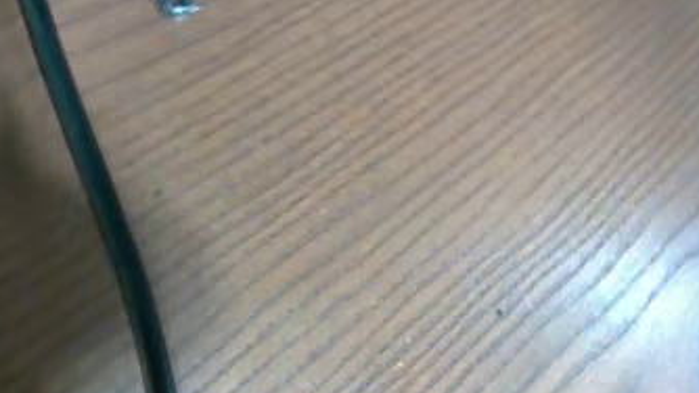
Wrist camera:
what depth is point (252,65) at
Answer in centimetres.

around 15.0 cm

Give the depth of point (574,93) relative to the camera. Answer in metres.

around 0.225 m

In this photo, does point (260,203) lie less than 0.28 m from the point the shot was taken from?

yes

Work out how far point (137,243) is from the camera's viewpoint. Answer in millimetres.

around 126 mm

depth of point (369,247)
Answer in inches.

around 6.4 in

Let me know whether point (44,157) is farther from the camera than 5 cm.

yes

